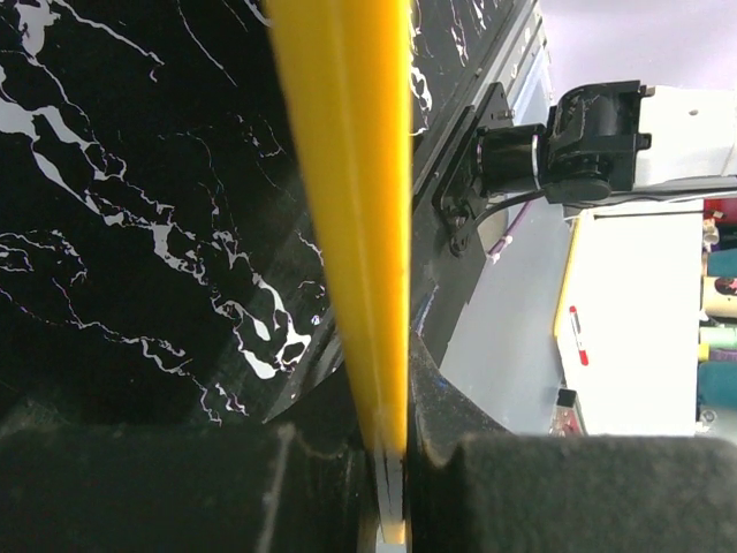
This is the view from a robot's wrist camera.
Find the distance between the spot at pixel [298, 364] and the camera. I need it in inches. It's 11.3 in away.
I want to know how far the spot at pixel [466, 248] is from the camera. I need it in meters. Roughly 0.462 m from the viewpoint.
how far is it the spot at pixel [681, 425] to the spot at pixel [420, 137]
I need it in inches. Straight line: 100.2 in.
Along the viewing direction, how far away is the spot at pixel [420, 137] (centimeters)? Depth: 40.0 cm.
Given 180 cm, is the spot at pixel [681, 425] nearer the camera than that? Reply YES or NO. NO
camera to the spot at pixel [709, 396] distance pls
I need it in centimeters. Around 234.6 cm.
